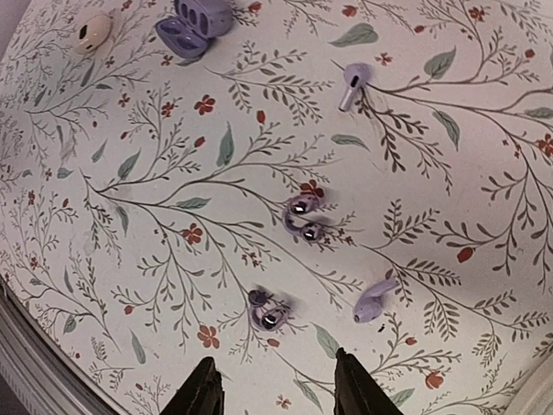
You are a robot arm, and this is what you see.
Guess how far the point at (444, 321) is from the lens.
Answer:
15.9 cm
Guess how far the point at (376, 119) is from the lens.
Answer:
18.2 cm
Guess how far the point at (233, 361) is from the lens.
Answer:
19.6 cm
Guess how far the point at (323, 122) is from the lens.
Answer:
19.3 cm
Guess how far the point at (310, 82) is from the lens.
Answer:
19.8 cm
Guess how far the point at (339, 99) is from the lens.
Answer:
19.1 cm
